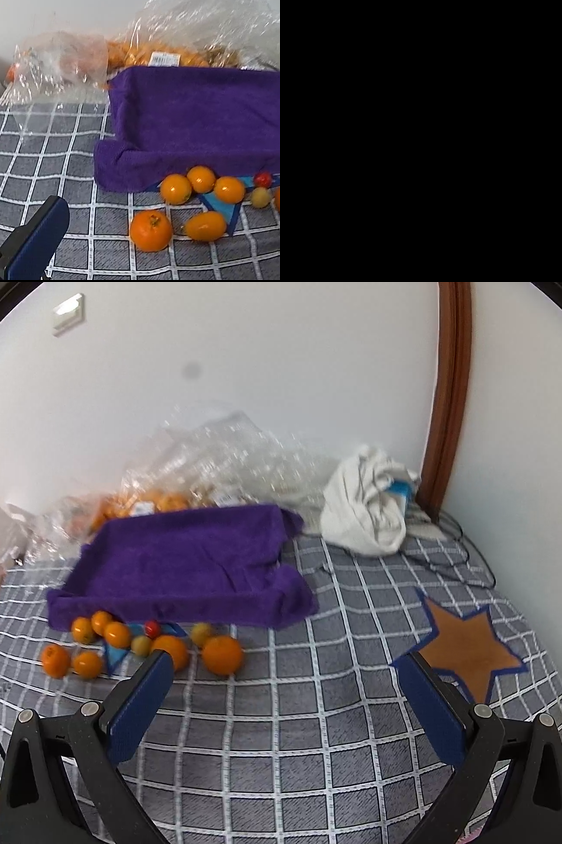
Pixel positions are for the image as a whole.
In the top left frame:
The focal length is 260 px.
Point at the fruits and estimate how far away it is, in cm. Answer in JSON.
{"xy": [224, 194], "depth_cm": 27.8}
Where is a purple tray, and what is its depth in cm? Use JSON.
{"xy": [216, 123], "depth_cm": 39.1}
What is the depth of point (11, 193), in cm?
26.6
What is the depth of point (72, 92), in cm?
39.5
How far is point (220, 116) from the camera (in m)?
0.404
